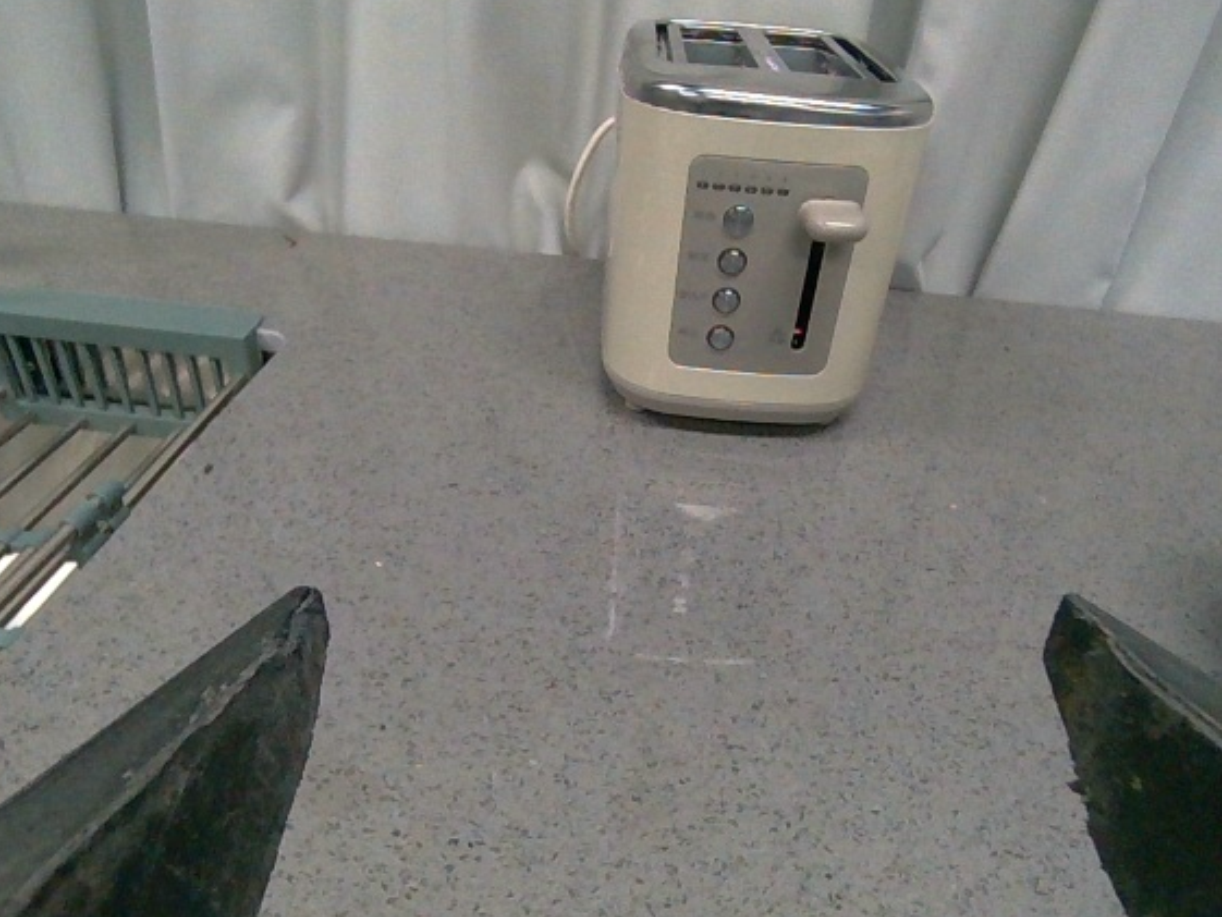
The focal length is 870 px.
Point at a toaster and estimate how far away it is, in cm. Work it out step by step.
Position in the image: (770, 142)
Endpoints: (610, 212), (901, 234)
Apparent span = √((901 - 610)² + (234 - 212)²) = 292 px
Physical span ≈ 14.5 cm
Depth = focal length · physical span / apparent span = 870 · 14.5 / 292 = 43.2 cm
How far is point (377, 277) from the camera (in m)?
0.666
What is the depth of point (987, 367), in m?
0.594
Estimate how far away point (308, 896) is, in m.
0.257
